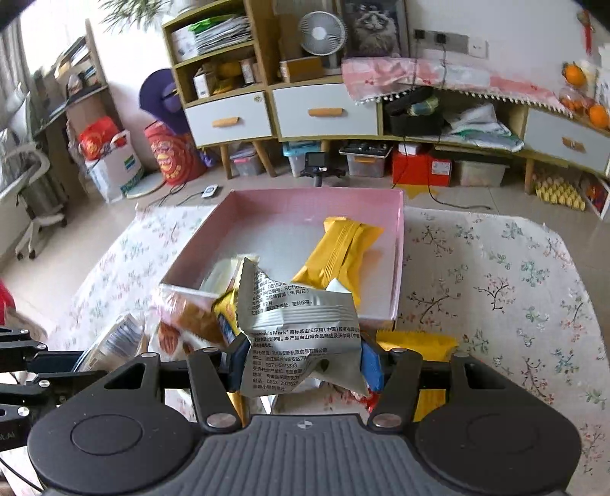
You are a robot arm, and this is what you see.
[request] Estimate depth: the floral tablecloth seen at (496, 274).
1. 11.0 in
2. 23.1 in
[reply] 1
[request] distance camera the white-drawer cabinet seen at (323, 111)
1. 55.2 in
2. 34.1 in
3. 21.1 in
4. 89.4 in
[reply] 2
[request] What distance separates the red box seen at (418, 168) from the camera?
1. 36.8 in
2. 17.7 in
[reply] 1
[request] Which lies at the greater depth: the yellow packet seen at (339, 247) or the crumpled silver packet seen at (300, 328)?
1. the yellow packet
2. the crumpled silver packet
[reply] 1
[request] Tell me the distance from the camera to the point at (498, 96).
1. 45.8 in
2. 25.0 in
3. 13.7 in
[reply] 2
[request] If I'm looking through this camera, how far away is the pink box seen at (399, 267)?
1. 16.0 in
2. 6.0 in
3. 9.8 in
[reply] 3
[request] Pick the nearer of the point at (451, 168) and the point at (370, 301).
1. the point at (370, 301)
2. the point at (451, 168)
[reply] 1
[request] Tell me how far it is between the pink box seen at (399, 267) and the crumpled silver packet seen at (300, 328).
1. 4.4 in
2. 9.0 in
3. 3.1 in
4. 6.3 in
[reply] 4
